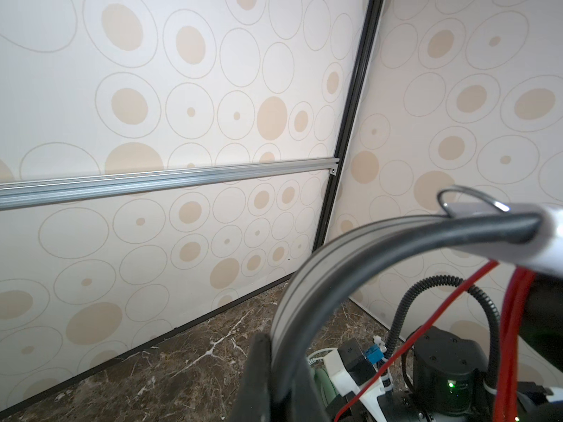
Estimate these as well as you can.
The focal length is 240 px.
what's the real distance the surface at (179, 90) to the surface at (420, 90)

about 62.9 centimeters

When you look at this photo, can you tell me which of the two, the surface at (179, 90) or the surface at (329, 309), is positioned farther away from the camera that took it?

the surface at (179, 90)

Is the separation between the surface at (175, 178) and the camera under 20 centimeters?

no

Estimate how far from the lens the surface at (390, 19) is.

about 69.7 centimeters

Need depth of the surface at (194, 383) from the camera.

about 54.4 centimeters

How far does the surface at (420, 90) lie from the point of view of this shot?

about 66.7 centimeters

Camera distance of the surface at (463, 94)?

about 60.0 centimeters

